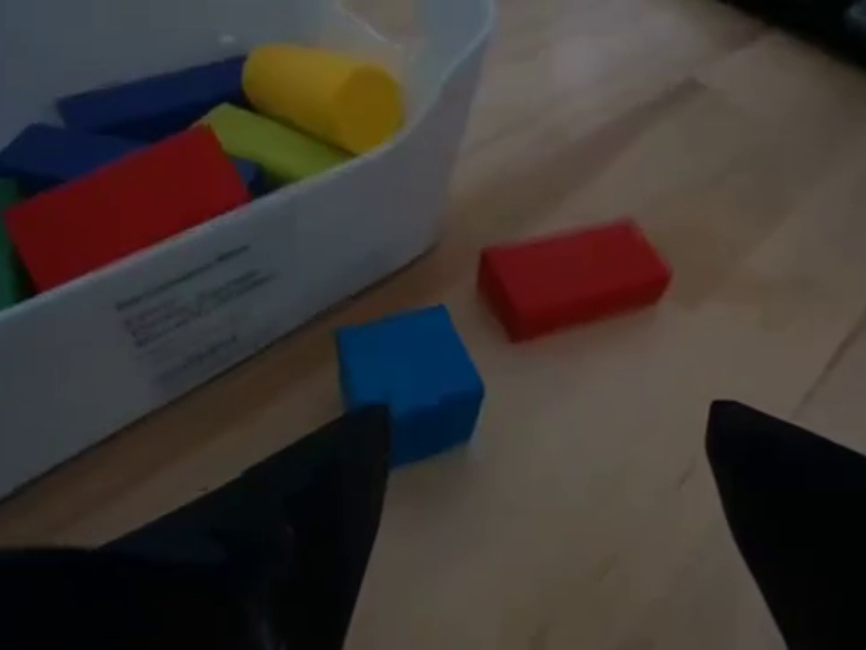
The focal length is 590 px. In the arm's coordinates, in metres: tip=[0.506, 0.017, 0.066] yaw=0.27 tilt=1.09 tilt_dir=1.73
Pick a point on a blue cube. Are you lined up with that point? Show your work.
Blue cube: at (410, 378)
Where the gripper would land if it went straight down: (495, 547)
Gap right in the image ≈ -0.027 m
Gap up in the image ≈ 0.029 m
Image right, in the arm's axes = (cos(yaw), sin(yaw)) = (cos(0.27), sin(0.27)) = (0.964, 0.267)
Image up, in the arm's axes = (-sin(yaw), cos(yaw)) = (-0.267, 0.964)
Move = gap right · image right + gap up · image up = -0.027 · (0.964, 0.267) + 0.029 · (-0.267, 0.964) = (-0.034, 0.021) m
New position = tip + move = (0.506, 0.017) + (-0.034, 0.021) = (0.472, 0.038) m
Distance to move = √((-0.034)² + 0.021²) = 0.040 m
Lined up (within 0.02 m)? 0.040 ≥ 0.02, so no
